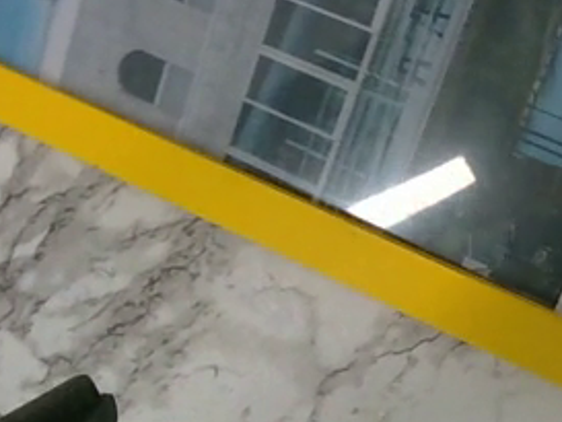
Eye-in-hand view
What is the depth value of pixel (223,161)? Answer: 288 millimetres
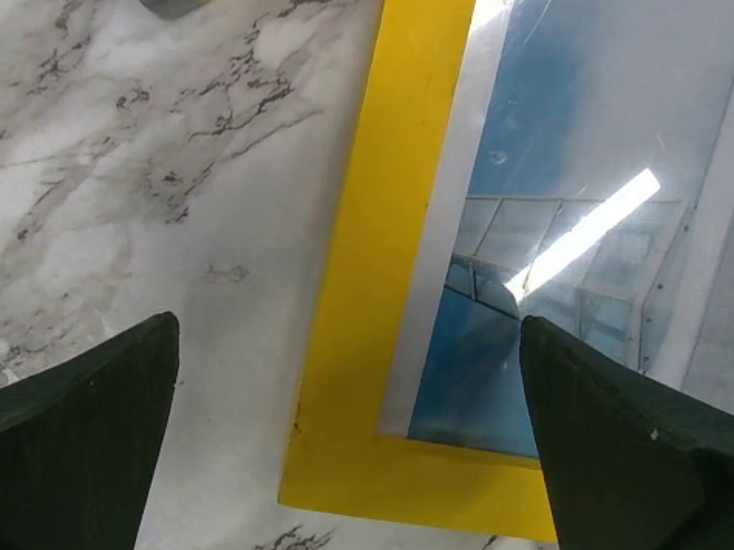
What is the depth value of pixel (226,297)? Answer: 160 millimetres
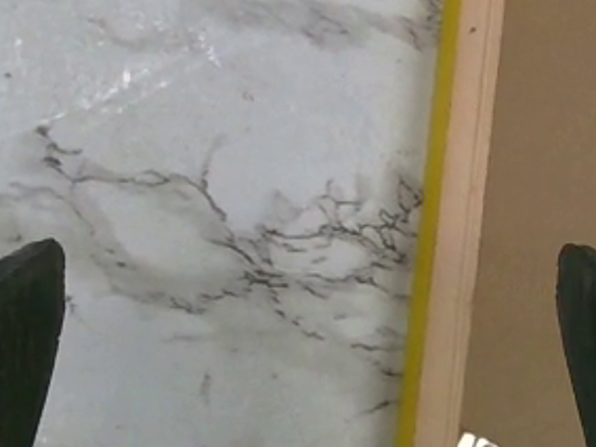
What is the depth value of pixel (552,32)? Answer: 274 millimetres
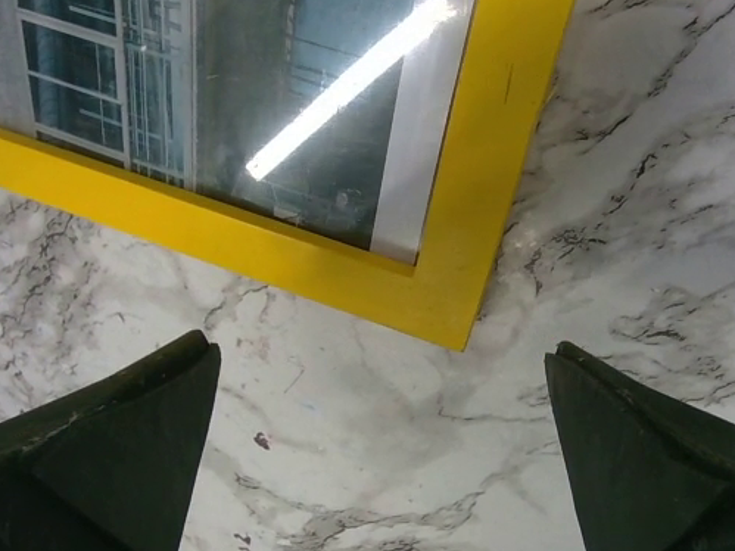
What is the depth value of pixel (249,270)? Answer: 185 millimetres
